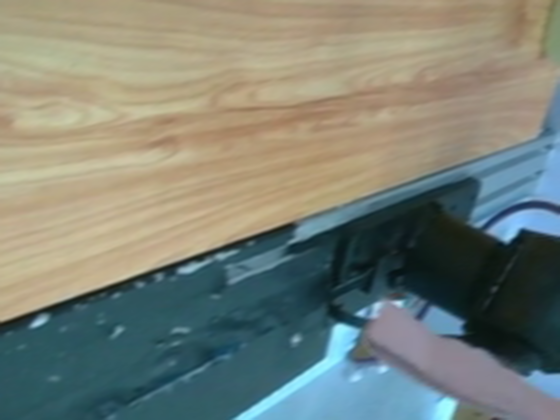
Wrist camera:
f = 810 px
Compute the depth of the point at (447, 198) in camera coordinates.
51.9 cm.

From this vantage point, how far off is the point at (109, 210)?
30.3 cm.

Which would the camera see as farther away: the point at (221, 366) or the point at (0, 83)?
The point at (221, 366).

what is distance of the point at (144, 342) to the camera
35.0 cm.

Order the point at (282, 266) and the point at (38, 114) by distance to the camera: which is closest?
The point at (38, 114).

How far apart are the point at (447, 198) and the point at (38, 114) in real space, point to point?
31.2 cm.

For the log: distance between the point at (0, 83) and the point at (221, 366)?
19.6 cm.

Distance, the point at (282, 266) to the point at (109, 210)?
12.7 cm.

